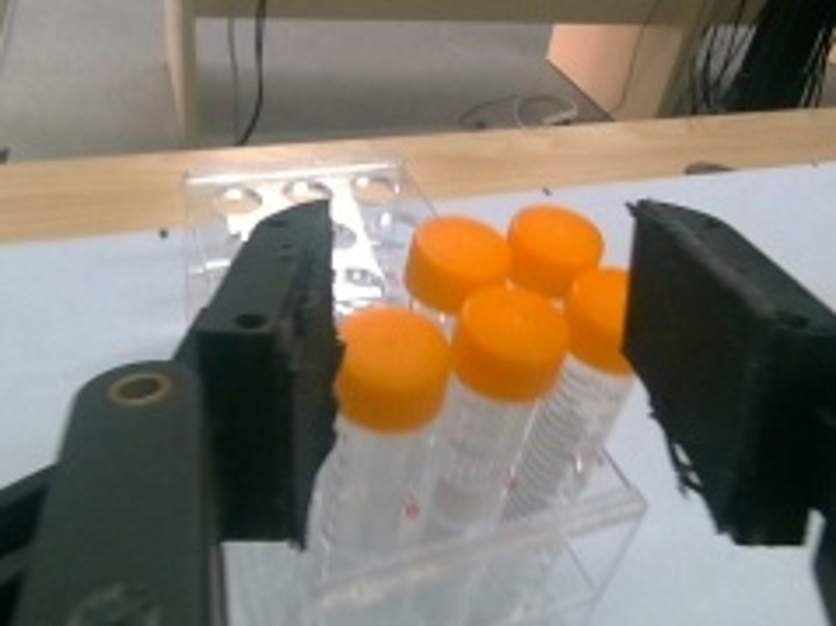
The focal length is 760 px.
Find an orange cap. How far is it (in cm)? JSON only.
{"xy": [393, 368], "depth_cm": 12.7}
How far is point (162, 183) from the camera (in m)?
0.406
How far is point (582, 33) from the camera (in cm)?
216.7
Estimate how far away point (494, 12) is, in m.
1.598
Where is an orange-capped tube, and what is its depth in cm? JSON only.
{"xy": [557, 243], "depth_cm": 16.0}
